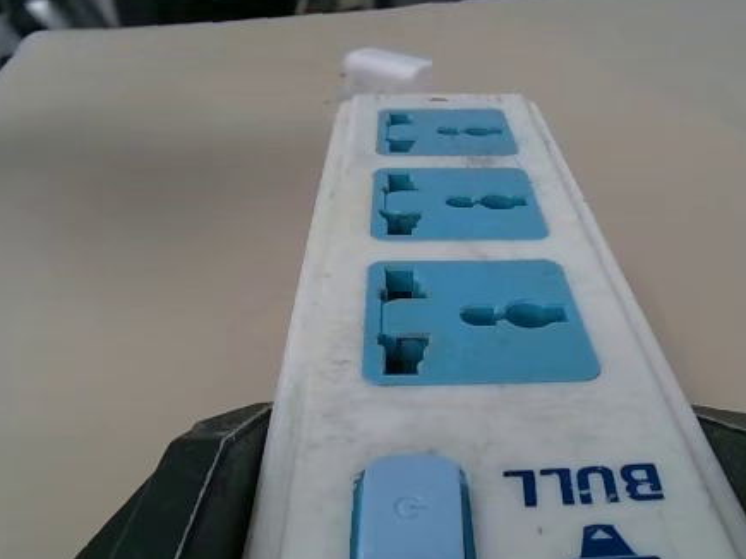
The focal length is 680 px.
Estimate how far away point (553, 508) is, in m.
0.07
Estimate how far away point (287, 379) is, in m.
0.09
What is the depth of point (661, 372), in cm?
9.3
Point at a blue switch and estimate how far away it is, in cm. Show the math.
Position in the image: (410, 518)
Endpoints: (354, 534), (469, 537)
Apparent span = √((469 - 354)² + (537 - 534)²) = 115 px
True span ≈ 1.1 cm
Depth = focal length · true span / apparent span = 680 · 1.1 / 115 = 6.5 cm
